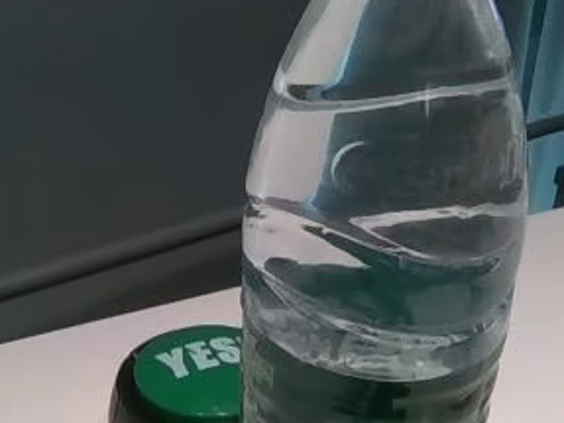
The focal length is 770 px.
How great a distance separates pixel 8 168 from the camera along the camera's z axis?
79.3cm

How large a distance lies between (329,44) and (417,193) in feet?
0.112

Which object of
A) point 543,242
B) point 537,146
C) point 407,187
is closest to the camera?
point 407,187

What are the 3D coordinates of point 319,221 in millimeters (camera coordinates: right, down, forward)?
(7, 2, 160)

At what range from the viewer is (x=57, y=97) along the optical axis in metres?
0.799

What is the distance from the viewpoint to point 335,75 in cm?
15.5

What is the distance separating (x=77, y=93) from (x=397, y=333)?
70.6 centimetres

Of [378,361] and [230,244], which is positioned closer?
[378,361]

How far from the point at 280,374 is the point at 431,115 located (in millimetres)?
69

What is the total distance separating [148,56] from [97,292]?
265 millimetres

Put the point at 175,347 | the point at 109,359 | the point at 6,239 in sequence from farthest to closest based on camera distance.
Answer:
the point at 6,239 → the point at 109,359 → the point at 175,347

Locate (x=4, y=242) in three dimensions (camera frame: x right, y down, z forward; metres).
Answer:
(-0.306, 0.034, 0.821)

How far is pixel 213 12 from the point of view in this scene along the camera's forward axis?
875 millimetres

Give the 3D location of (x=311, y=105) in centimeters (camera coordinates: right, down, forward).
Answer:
(0.6, -2.1, 15.9)

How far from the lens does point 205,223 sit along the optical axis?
0.867 meters

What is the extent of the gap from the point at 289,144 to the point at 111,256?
658mm

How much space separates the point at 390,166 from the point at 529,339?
0.926ft

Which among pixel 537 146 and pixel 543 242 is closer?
pixel 543 242

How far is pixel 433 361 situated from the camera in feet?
0.559

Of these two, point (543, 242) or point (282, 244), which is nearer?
point (282, 244)

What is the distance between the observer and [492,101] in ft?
0.515

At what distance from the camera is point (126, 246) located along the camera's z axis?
0.807 m

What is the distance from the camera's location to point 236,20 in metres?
0.896
